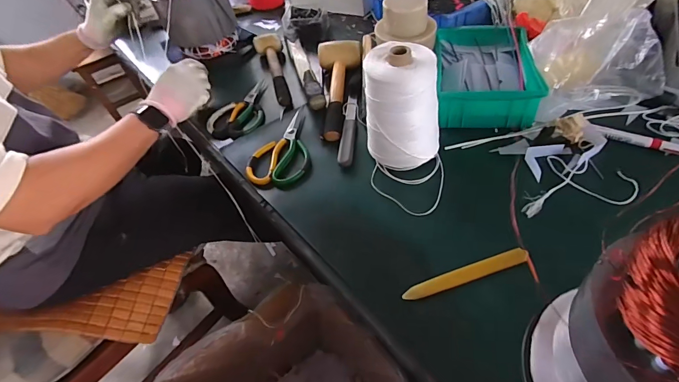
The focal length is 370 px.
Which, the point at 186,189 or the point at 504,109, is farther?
the point at 186,189

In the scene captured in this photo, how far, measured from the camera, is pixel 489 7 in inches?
30.80

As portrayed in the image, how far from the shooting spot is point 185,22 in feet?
2.912

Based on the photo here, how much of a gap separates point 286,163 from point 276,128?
0.115 meters

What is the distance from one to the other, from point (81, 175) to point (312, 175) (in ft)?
1.197

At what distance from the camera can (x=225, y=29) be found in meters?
0.895

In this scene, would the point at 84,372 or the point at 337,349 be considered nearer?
the point at 84,372

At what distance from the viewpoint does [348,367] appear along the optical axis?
1029mm

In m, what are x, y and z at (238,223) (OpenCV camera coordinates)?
(-0.249, 0.083, 0.958)

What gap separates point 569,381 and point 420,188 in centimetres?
31.9

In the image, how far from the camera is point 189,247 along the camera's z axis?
2.942 feet

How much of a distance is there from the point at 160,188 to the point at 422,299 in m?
0.640

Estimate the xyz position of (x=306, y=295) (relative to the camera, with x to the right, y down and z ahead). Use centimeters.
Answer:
(-6.9, 23.5, 83.2)

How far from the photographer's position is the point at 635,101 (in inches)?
24.14

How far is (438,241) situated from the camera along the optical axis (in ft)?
1.606

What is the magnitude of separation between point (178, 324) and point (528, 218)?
1.233 metres

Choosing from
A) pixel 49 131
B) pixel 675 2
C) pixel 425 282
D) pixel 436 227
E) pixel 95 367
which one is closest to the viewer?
pixel 425 282

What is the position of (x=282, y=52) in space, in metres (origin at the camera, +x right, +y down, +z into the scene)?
(-0.134, -0.335, 0.917)

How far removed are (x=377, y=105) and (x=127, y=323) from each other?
662 millimetres

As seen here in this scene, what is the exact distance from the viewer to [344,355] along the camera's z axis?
1046 mm

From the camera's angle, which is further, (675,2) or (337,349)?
(337,349)

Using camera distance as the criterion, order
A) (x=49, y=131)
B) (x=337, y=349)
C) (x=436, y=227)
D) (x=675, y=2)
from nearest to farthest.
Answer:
(x=436, y=227) < (x=675, y=2) < (x=49, y=131) < (x=337, y=349)

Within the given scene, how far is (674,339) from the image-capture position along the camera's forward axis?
191mm
